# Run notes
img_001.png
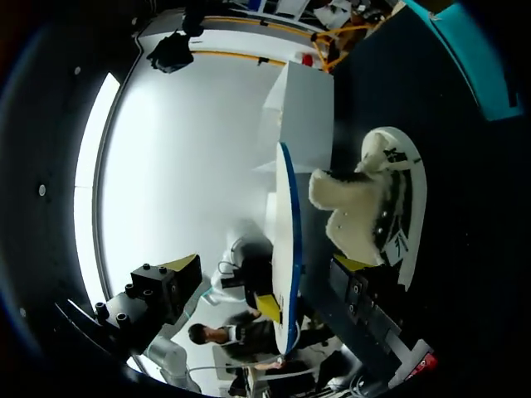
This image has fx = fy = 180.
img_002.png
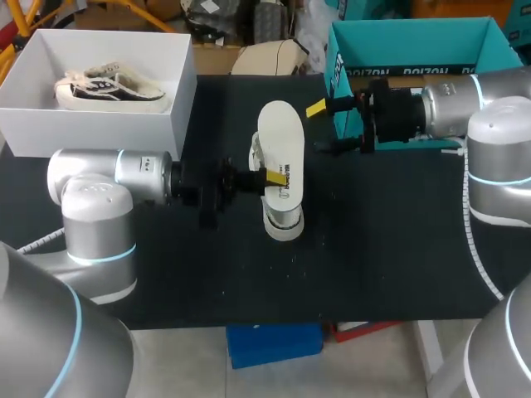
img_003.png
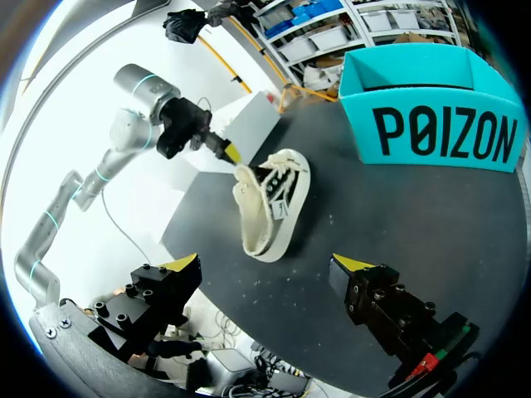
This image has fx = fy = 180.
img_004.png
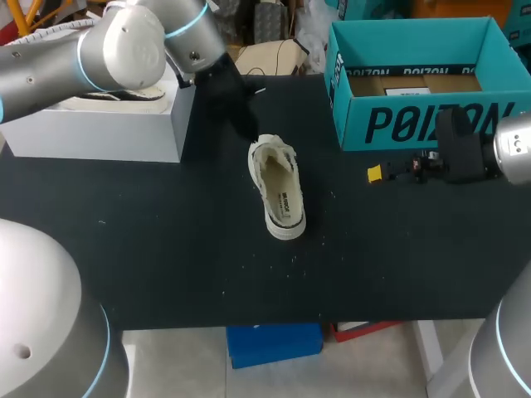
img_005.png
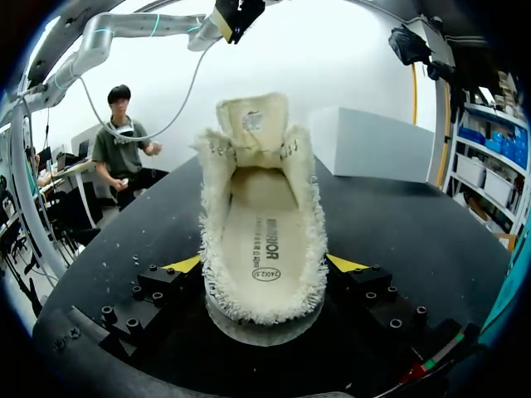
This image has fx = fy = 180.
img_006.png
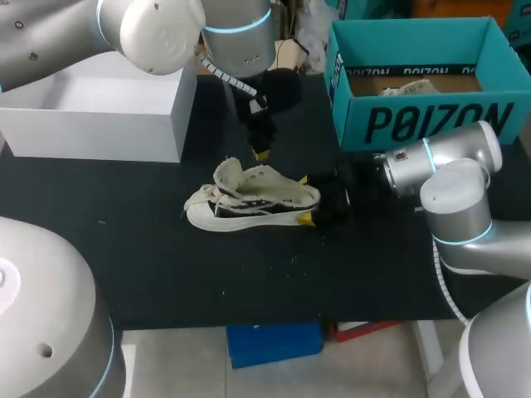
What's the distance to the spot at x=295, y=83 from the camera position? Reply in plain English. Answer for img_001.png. Roughly 37.0 cm from the viewpoint.
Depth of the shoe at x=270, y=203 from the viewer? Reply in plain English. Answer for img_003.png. Close to 30.3 cm.
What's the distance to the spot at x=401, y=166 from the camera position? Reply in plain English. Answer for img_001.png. 15.3 cm, roughly.
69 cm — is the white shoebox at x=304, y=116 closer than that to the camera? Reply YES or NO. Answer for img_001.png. YES.
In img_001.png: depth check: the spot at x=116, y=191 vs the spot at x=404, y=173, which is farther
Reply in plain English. The spot at x=116, y=191 is further away.
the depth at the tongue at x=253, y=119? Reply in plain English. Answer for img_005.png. About 18.3 cm.
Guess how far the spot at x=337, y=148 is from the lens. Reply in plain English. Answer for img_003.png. Close to 37.7 cm.
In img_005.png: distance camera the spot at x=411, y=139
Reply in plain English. Depth: 28.4 cm.
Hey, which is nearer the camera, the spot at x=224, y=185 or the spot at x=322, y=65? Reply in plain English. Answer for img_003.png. It's the spot at x=224, y=185.
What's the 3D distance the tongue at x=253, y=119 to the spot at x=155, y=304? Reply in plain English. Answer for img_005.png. Straight line: 18.8 cm.
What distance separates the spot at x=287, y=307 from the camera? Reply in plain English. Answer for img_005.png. The spot at x=287, y=307 sits about 6.9 cm away.
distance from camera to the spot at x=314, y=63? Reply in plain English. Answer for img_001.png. Roughly 171.3 cm from the viewpoint.
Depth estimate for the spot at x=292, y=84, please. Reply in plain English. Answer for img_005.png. 129.8 cm.
